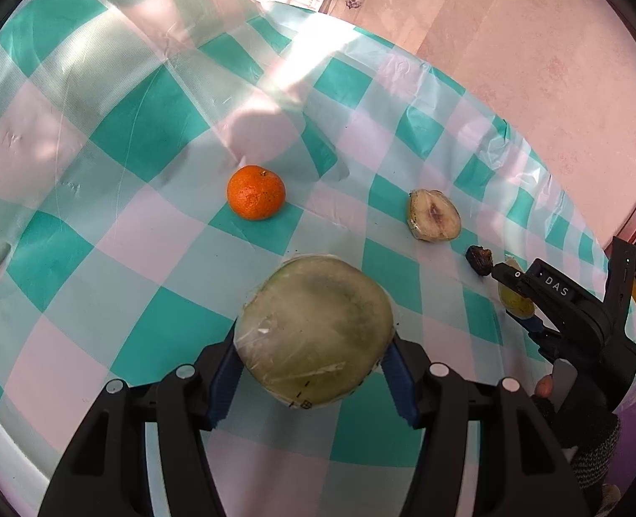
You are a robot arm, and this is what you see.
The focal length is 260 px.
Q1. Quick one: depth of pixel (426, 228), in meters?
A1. 0.238 m

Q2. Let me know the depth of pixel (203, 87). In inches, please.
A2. 4.7 in

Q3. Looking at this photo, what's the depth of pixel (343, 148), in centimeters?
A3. 27.2 cm

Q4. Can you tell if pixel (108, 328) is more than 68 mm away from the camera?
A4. Yes

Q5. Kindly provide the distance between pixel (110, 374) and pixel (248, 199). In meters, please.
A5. 0.133 m

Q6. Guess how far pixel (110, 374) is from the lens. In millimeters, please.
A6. 82 mm

